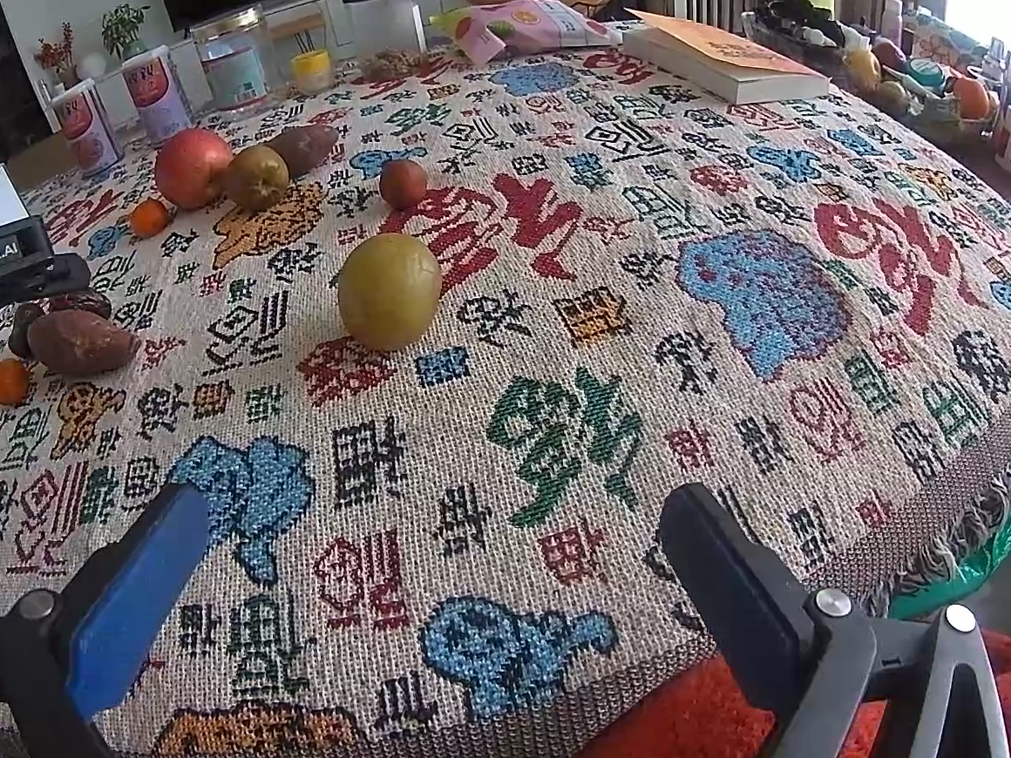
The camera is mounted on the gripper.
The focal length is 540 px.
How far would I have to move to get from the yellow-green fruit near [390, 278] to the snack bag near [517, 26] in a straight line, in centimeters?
My estimate is 45.6 cm.
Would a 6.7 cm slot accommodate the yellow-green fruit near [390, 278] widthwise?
Yes.
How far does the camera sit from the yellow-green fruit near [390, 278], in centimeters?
Approximately 22.8 cm.
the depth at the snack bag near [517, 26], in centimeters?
53.0 cm or so.
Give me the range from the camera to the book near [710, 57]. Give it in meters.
Looks like 0.408 m.
